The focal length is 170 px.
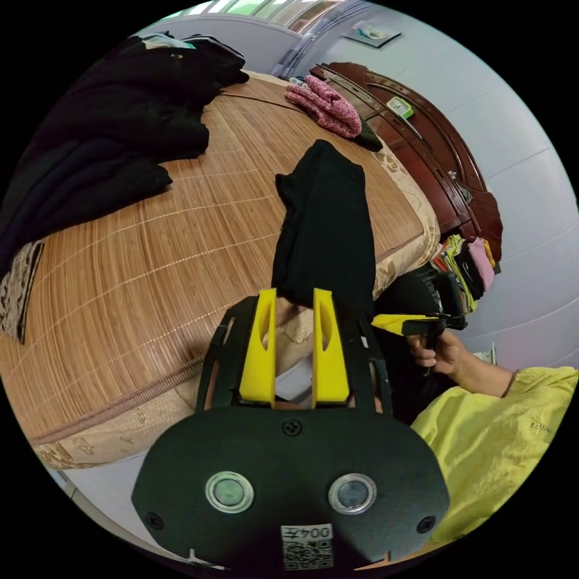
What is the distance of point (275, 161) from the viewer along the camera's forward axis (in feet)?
1.033

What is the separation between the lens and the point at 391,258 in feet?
1.432

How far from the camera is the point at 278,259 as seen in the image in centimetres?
23.4

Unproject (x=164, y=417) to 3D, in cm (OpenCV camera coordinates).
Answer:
(-14.1, 13.6, 12.7)

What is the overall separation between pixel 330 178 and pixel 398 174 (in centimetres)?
89.3

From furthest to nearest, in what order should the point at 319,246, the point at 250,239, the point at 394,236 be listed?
the point at 394,236 → the point at 319,246 → the point at 250,239

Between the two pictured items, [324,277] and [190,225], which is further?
[324,277]

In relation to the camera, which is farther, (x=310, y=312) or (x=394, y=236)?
(x=394, y=236)

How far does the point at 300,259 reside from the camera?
23.5cm

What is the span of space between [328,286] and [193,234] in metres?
0.207

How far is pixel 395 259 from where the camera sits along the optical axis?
0.457m

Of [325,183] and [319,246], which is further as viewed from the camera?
[325,183]

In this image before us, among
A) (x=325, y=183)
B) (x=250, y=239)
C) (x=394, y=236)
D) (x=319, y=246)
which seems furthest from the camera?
(x=394, y=236)

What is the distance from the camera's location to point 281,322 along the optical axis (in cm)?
22.3

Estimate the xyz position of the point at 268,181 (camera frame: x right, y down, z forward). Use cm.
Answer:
(-4.3, -21.8, 28.4)

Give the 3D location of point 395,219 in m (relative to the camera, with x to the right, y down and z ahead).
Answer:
(0.418, -0.298, 0.564)

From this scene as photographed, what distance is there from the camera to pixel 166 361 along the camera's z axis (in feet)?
0.461

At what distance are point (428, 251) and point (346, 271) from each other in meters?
0.887

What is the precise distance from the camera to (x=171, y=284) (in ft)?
0.540

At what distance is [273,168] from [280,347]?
13.75 inches

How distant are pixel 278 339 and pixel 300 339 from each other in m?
0.035

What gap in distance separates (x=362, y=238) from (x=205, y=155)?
371mm

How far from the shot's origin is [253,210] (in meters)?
0.250
